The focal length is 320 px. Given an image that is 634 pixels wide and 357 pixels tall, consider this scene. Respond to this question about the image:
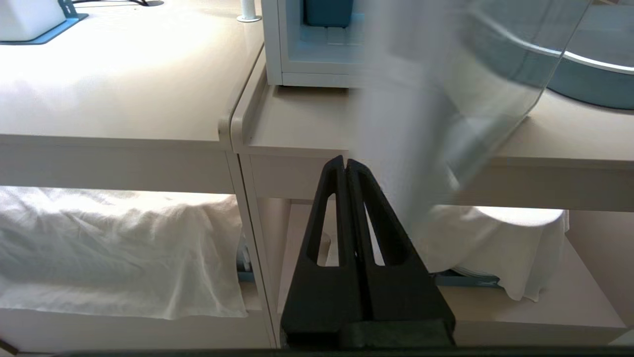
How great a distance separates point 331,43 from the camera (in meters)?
0.509

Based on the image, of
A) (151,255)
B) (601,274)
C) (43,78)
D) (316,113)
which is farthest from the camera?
(601,274)

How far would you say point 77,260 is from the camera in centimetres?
76.7

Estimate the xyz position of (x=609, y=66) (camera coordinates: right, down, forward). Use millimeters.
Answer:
(421, -169, 467)

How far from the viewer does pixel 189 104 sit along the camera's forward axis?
0.469 metres

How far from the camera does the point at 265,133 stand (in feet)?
1.395

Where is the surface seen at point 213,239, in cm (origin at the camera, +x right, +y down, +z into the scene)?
(-22.9, 12.2, 71.5)

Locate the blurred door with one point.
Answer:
(410, 124)

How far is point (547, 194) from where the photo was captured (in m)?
0.446

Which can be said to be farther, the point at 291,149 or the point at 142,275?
the point at 142,275

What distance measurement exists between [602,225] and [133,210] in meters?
1.142

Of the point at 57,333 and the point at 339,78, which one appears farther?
the point at 57,333

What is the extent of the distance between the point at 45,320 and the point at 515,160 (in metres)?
1.081

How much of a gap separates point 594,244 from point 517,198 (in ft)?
1.977

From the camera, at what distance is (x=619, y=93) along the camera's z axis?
1.562 ft

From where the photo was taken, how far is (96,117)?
44.3 cm

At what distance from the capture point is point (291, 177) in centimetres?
44.4

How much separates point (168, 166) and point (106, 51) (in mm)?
349
